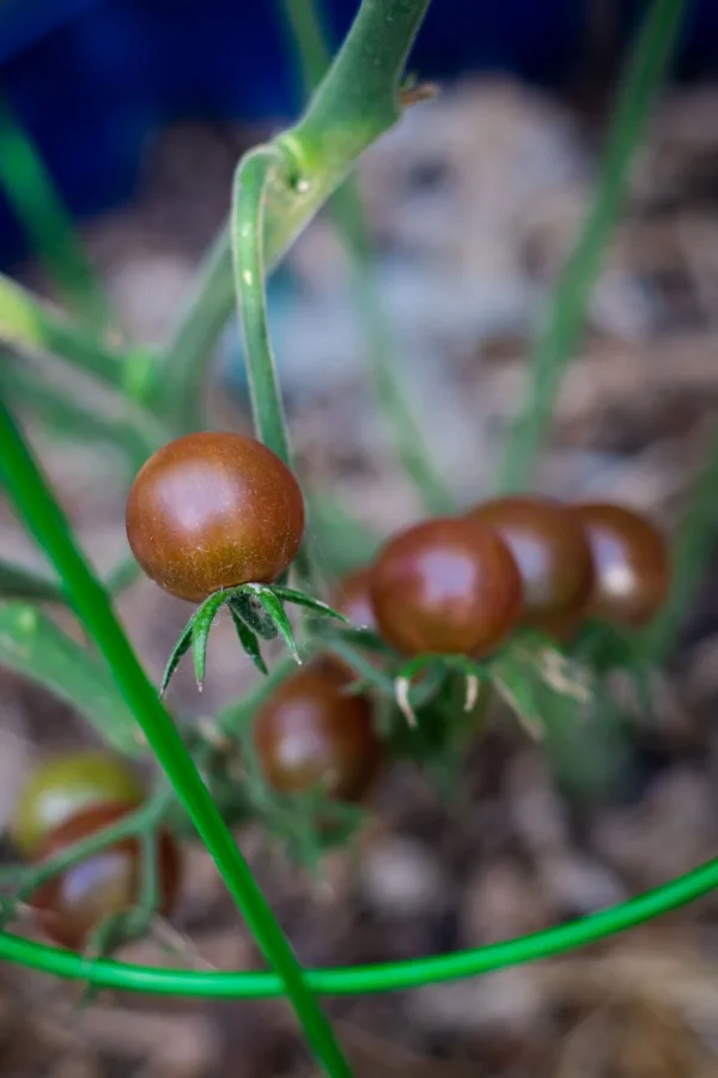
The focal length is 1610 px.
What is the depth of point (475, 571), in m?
0.290
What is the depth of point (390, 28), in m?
0.269
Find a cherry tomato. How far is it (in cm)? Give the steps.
Pixel: (214, 515)
Opposite edges: (127, 530), (302, 500)
Apparent size = sqrt((302 - 127)**2 + (530 - 500)**2) = 178 px
True size ~ 2.6 cm
Distance from the camera = focal length * true size / apparent size = 1610 * 2.6 / 178 = 23.5 cm
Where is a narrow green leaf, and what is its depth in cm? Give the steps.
Pixel: (204, 633)
Opposite edges: (198, 688), (215, 592)
Apparent size = sqrt((215 - 198)**2 + (688 - 592)**2) = 97 px
True size ~ 1.3 cm
Distance from the camera = focal length * true size / apparent size = 1610 * 1.3 / 97 = 21.6 cm
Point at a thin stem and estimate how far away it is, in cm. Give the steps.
Pixel: (256, 295)
Opposite edges: (249, 153), (285, 462)
Apparent size = sqrt((285 - 249)**2 + (462 - 153)**2) = 311 px
True size ~ 5.1 cm
Distance from the camera = focal length * true size / apparent size = 1610 * 5.1 / 311 = 26.4 cm
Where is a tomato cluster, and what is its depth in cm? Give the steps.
Pixel: (510, 575)
Opposite edges: (335, 599), (668, 553)
Apparent size = sqrt((668 - 335)**2 + (599 - 553)**2) = 336 px
True size ~ 6.5 cm
Distance from the camera = focal length * true size / apparent size = 1610 * 6.5 / 336 = 31.1 cm
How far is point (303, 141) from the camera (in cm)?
28.6
